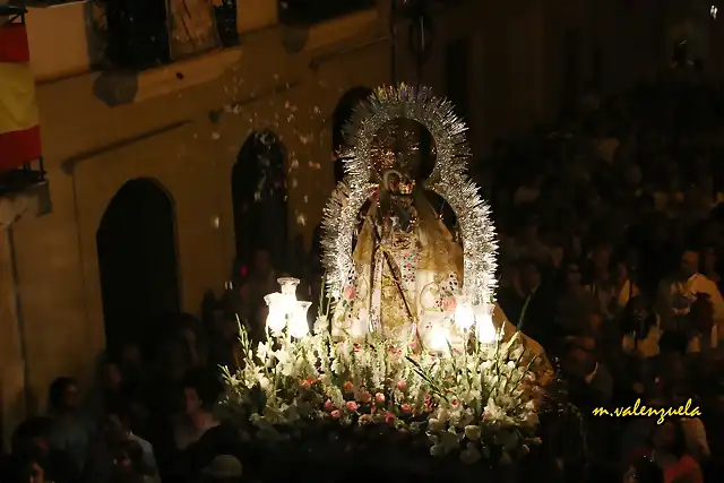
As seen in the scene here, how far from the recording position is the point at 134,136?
1725 cm

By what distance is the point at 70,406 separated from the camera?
45.8ft

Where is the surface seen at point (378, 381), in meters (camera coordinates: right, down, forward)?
(0.09, 0.80, 13.48)

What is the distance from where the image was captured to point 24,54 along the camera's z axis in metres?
13.2

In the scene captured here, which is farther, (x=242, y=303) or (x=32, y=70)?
(x=242, y=303)

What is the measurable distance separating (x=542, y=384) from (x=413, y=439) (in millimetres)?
871

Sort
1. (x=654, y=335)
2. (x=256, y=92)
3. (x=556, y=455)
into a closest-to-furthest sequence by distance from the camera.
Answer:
(x=556, y=455), (x=654, y=335), (x=256, y=92)

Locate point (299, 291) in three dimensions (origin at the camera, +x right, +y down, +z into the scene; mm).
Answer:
(-515, 409, 19437)

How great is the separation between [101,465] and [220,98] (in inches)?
268

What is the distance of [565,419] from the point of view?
501 inches

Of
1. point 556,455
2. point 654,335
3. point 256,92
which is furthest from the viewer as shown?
point 256,92

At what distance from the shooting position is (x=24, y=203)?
1320 centimetres

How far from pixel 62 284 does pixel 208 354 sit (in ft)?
3.71

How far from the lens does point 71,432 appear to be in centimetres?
1372

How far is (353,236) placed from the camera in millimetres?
14227

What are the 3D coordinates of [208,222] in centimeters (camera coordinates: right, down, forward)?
(-126, -16, 1945)

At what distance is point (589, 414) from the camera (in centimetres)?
1359

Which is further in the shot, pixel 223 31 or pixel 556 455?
pixel 223 31

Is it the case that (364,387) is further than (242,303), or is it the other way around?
(242,303)

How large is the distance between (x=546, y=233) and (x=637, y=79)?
932 inches

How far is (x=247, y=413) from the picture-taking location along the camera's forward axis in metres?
13.8

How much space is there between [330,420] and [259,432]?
443 mm

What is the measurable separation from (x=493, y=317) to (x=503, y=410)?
1.25 m
